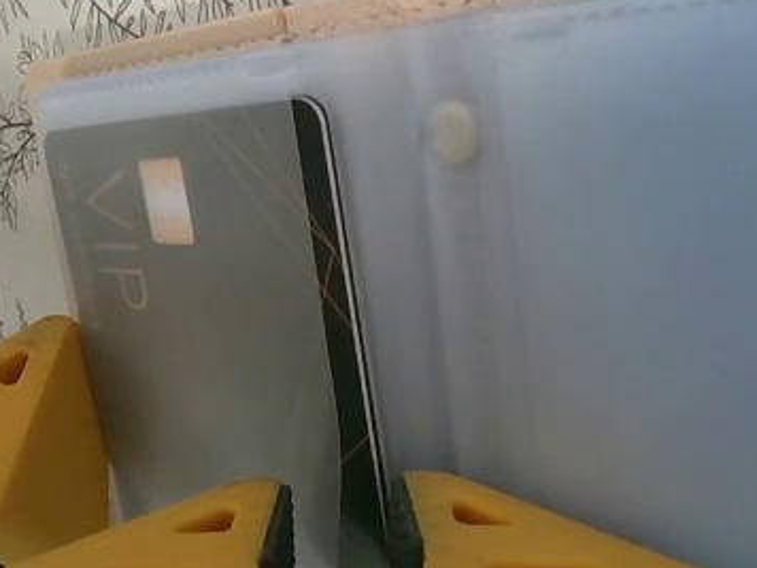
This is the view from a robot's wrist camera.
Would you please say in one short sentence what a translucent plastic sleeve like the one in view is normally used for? It is normally used for holding and protecting flat items.
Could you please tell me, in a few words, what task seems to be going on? Handling a card in a sleeve
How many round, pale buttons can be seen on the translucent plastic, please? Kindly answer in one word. One
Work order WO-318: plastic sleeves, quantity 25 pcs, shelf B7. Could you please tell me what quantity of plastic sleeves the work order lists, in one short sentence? The work order lists 25 pcs of plastic sleeves.
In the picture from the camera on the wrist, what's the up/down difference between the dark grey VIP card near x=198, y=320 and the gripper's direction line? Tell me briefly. That's 1 cm up, gripper frame.
